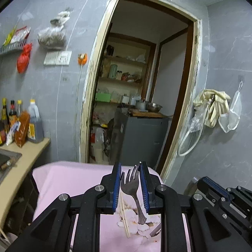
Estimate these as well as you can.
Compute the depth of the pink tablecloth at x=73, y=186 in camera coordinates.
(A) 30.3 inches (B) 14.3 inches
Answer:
(B) 14.3 inches
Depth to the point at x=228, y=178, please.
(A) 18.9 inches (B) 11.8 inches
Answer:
(A) 18.9 inches
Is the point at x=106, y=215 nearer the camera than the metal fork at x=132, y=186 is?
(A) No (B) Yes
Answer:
(A) No
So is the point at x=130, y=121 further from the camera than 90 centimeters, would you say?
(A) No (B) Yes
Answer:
(B) Yes
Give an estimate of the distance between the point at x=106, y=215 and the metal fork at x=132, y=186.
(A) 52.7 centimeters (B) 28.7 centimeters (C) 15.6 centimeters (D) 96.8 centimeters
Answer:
(B) 28.7 centimeters
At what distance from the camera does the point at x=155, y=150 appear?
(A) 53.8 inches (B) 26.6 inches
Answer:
(A) 53.8 inches
